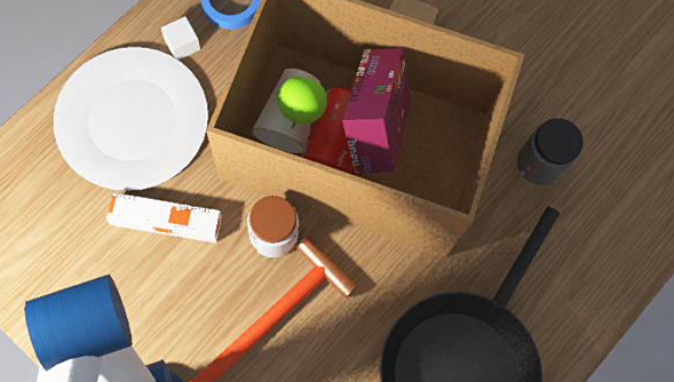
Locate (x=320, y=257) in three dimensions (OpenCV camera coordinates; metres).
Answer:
(-0.025, 0.103, 1.349)

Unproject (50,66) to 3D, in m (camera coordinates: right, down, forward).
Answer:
(-0.805, -0.350, 2.456)

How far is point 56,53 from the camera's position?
246.9cm

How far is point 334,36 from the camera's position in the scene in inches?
54.13

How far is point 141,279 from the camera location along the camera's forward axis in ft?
4.436

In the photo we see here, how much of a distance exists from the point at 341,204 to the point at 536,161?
0.308 metres

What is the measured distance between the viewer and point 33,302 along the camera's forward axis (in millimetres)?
922

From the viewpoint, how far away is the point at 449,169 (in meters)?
1.425

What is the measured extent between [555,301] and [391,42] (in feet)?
1.554

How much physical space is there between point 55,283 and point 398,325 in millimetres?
531

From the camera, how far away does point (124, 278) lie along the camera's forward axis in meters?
1.351

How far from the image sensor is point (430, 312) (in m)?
1.344

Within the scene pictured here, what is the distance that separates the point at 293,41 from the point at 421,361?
553 millimetres

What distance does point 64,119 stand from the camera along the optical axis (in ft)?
4.620

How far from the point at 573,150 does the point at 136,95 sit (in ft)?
2.292

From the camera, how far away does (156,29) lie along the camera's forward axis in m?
1.476

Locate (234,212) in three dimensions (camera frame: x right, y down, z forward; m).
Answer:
(-0.163, 0.034, 1.390)
